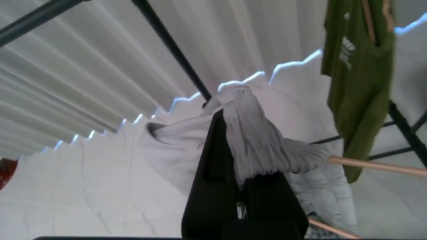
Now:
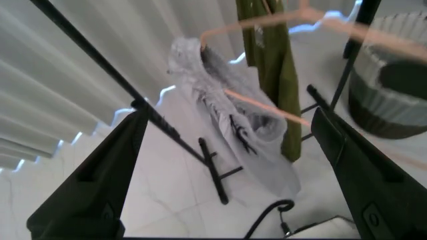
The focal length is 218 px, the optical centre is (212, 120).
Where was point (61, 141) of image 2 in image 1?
[124, 119]
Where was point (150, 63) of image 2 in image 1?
[214, 57]
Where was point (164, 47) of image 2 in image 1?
[230, 43]
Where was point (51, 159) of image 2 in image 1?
[115, 134]
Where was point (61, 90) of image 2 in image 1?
[132, 76]
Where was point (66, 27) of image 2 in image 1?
[164, 37]
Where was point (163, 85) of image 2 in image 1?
[222, 79]
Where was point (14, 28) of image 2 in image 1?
[104, 19]
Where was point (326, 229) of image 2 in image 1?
out of view
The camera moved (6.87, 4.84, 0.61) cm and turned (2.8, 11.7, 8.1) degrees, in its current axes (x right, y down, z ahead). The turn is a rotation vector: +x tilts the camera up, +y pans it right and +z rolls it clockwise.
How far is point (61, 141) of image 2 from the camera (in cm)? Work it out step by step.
Same point in image 1: (124, 119)
Lens distortion: small
Corrected for the turn = (124, 119) rotated by (-2.8, -11.7, -8.1) degrees = (68, 147)
Shift in x = 68 - 61 = 7 px, too small to triangulate
Estimated depth ≈ 161.3 cm
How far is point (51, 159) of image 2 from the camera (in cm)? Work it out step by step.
Same point in image 1: (115, 134)
Lens distortion: small
Corrected for the turn = (115, 134) rotated by (-2.8, -11.7, -8.1) degrees = (59, 166)
Shift in x = 59 - 51 = 8 px, too small to triangulate
Estimated depth ≈ 159.6 cm
